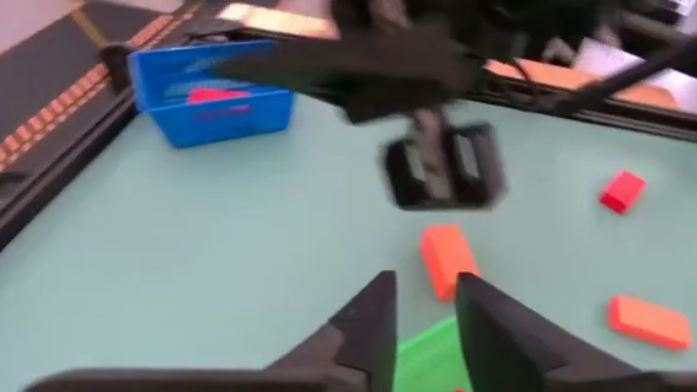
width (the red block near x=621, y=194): 3.2cm
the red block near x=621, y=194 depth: 43.9cm
